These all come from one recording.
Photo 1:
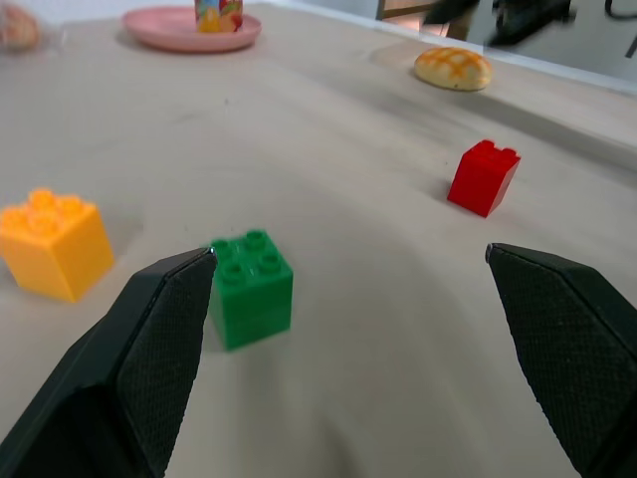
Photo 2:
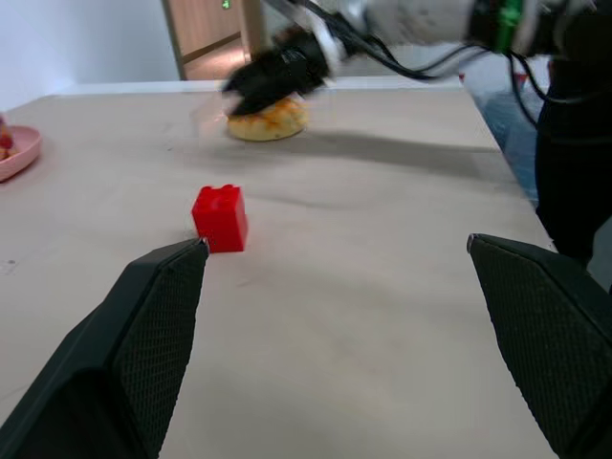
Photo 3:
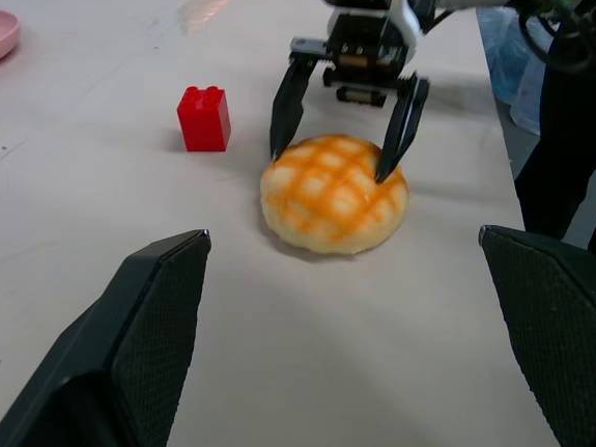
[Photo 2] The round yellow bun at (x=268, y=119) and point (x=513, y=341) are 15.2 in apart.
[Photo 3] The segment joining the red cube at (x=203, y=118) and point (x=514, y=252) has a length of 9.9 in.
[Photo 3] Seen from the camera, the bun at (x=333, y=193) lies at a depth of 9.0 in.
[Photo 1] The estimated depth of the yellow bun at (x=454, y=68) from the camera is 18.2 in.
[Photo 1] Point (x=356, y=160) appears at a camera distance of 12.7 in.
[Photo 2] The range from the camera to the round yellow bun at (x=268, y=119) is 16.8 in.
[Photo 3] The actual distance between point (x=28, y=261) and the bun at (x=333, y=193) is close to 7.3 in.
